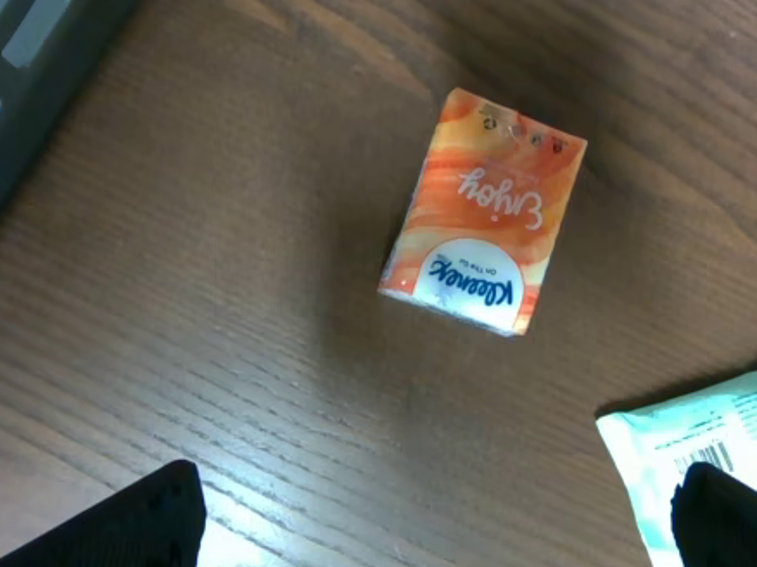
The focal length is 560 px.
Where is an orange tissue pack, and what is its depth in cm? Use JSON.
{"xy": [467, 267], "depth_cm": 19.0}
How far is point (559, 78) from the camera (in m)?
0.229
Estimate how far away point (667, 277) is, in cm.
23.0
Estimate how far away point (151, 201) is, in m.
0.204
